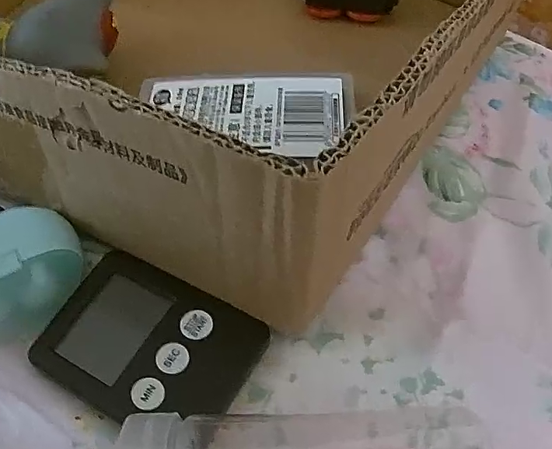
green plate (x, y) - Not in this picture.
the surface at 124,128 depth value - 5.8 in.
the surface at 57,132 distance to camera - 6.6 in.
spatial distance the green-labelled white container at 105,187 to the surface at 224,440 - Not in this picture.
